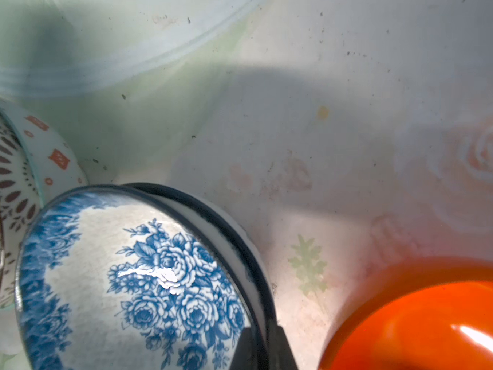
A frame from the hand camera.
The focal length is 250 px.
- fingertip approach distance the blue-white floral bowl at [134, 313]: 1.2 in
- TCP to the plain orange bowl at [457, 331] along tool axis: 0.7 in
- the blue-white floral bowl at [134, 313] left or right of hand: left
- the plain orange bowl at [457, 331] left/right of gripper: right
